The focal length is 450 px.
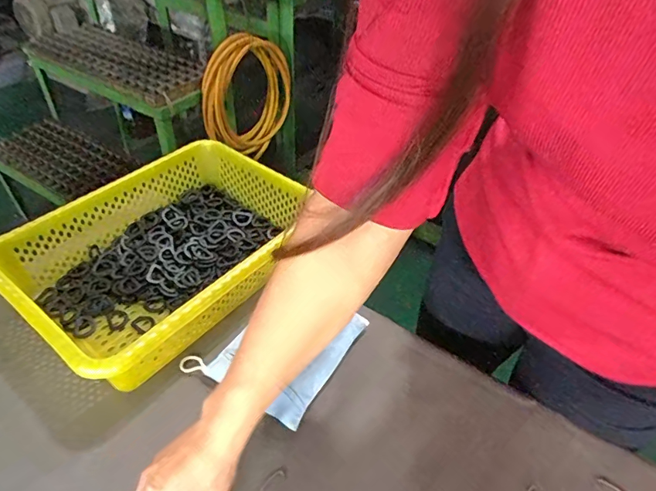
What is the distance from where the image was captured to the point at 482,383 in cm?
50.5

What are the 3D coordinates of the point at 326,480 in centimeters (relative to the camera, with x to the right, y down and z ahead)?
(-0.2, 22.2, 41.0)

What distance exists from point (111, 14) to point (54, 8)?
0.848 ft

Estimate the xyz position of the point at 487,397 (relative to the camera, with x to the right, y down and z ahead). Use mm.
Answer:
(178, 170, 494)

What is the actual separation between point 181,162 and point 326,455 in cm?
47.0

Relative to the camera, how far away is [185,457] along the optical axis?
0.341 m

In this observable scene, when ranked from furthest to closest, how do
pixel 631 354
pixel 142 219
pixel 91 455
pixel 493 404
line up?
1. pixel 142 219
2. pixel 493 404
3. pixel 91 455
4. pixel 631 354

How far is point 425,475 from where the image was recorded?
420 millimetres

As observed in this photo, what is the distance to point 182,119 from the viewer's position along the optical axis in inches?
52.80

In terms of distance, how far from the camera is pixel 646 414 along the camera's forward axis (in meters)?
0.438

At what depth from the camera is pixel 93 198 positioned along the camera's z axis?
58.1cm

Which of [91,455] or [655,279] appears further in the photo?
[91,455]

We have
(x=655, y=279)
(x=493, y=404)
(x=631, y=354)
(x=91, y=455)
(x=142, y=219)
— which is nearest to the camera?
(x=655, y=279)

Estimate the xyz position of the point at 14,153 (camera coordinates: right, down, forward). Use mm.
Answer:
(-965, -283, 1357)

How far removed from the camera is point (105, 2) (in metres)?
2.017

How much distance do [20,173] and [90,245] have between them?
38.61 inches

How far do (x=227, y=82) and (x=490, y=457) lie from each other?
1.264 meters

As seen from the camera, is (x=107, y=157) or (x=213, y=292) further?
(x=107, y=157)

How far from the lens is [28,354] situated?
501mm

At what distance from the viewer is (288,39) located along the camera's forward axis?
1549 mm

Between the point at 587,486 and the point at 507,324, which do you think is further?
the point at 507,324

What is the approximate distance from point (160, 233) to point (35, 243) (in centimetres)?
15.2

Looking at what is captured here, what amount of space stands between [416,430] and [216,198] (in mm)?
452
